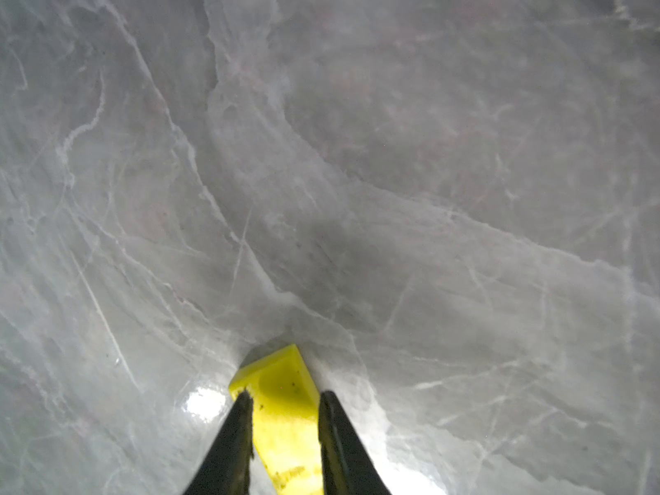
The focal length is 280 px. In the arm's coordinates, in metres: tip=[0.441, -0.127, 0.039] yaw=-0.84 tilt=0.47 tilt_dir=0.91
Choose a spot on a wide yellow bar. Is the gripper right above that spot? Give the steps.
Wide yellow bar: pixel (276, 380)
Spot straight below the gripper: (292, 391)
Error right in the image: about -0.007 m
Error up in the image: about 0.003 m
Image right, in the arm's axes = (cos(yaw), sin(yaw)) = (cos(-0.84), sin(-0.84)) = (0.667, -0.745)
Image up, in the arm's axes = (-sin(yaw), cos(yaw)) = (0.745, 0.667)
Move = error right * image right + error up * image up = -0.007 * (0.667, -0.745) + 0.003 * (0.745, 0.667) = (-0.002, 0.007) m
New position = tip + move = (0.441, -0.127) + (-0.002, 0.007) = (0.439, -0.120) m
Length of the move = sqrt((-0.002)^2 + 0.007^2) = 0.007 m
Lined up (within 0.02 m)? 0.007 < 0.02, so yes
